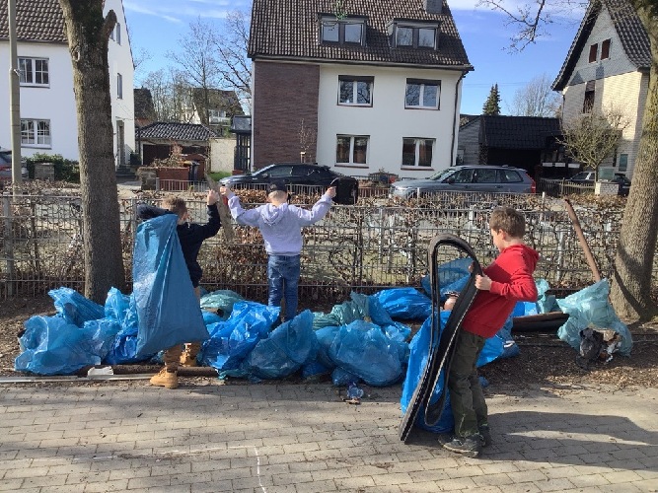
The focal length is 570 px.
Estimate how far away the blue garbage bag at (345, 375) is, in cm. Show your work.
Opposite edges: (331, 380), (360, 380)
Actual span ≈ 24.9 cm
Span in the image = 360 - 331 = 29 px
Distance = focal length * actual span / span in the image = 570 * 24.9 / 29 = 489.4 cm
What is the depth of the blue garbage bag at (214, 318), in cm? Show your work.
Opposite edges: (204, 322), (227, 316)
Actual span ≈ 24.3 cm
Span in the image = sqrt((227 - 204)^2 + (322 - 316)^2) = 24 px
Distance = focal length * actual span / span in the image = 570 * 24.3 / 24 = 577.1 cm
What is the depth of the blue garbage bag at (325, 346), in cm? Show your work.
Opposite edges: (334, 326), (330, 369)
Actual span ≈ 38.4 cm
Span in the image = sqrt((334 - 330)^2 + (369 - 326)^2) = 43 px
Distance = focal length * actual span / span in the image = 570 * 38.4 / 43 = 509.0 cm
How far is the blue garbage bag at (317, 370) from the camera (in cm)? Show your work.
Opposite edges: (301, 372), (330, 368)
Actual span ≈ 26.2 cm
Span in the image = sqrt((330 - 301)^2 + (372 - 368)^2) = 29 px
Distance = focal length * actual span / span in the image = 570 * 26.2 / 29 = 515.0 cm
